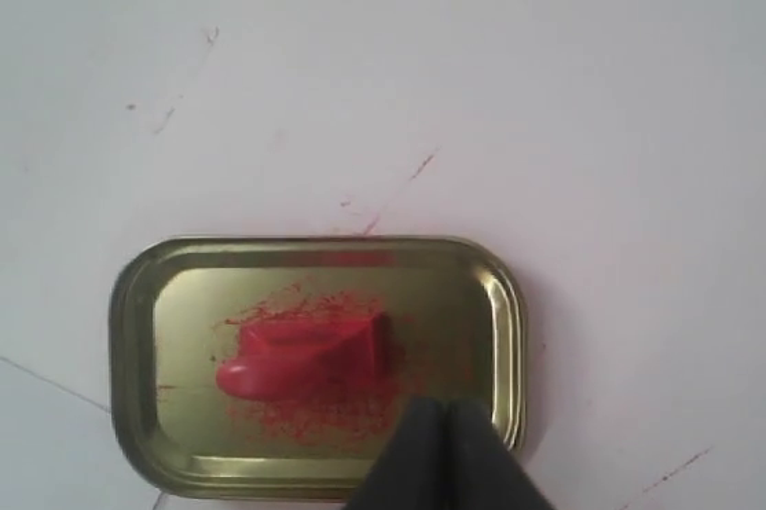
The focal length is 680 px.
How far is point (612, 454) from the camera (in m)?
0.217
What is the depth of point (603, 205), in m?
0.215
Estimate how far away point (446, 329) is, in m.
0.217
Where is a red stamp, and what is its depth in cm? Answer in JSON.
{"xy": [304, 355], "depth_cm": 22.1}
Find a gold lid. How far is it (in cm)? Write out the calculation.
Location: (462, 296)
Opposite edges: (110, 369), (526, 369)
Apparent size = 526 - 110 = 416 px
Real size ~ 14.0 cm
Distance from the camera = focal length * real size / apparent size = 680 * 14.0 / 416 = 22.9 cm
